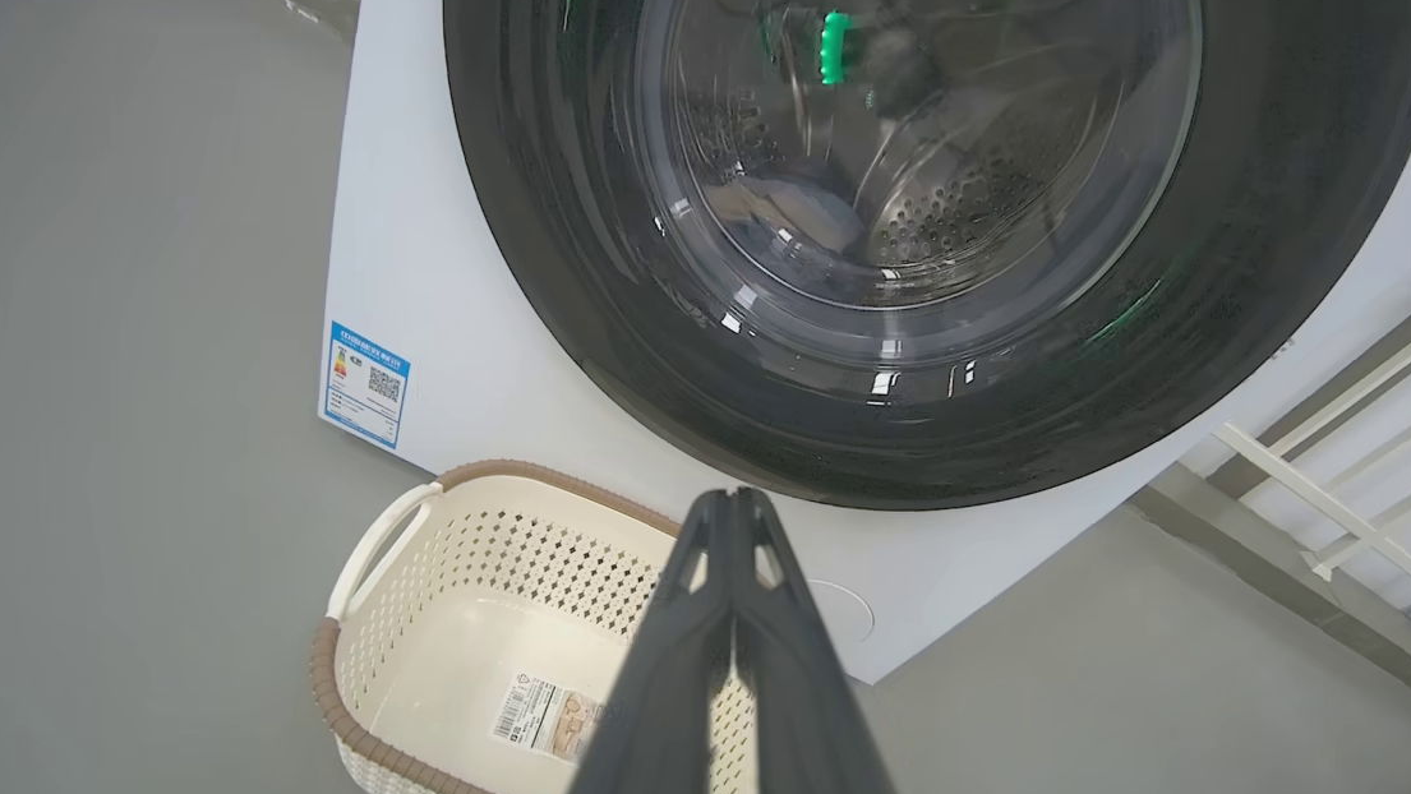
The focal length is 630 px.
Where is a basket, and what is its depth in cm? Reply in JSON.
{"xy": [470, 642], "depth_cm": 47.4}
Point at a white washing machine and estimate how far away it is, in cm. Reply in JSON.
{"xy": [867, 230], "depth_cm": 39.3}
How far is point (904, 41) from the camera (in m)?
0.329
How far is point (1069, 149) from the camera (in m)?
0.338
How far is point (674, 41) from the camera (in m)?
0.338
